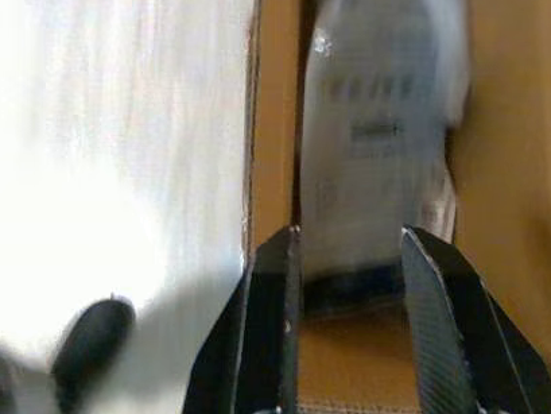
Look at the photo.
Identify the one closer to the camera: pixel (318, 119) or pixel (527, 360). Going with pixel (527, 360).
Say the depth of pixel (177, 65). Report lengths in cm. 66.7 cm or so.
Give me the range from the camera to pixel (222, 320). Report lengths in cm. 8.0 cm from the camera.
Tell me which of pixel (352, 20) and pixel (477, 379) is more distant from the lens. Farther: pixel (352, 20)
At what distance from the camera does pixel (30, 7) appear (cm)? 68.7 cm or so.
